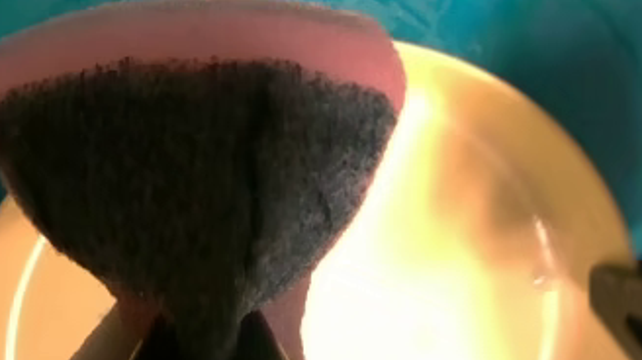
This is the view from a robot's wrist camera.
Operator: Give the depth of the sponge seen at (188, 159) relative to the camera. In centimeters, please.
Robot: 7.7
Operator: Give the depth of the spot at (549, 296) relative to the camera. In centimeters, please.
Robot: 20.8
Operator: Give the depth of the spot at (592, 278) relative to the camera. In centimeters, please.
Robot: 20.1
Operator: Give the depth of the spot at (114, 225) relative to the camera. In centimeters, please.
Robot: 7.8
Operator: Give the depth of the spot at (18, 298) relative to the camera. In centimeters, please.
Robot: 16.3
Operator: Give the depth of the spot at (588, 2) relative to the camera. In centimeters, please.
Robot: 19.1
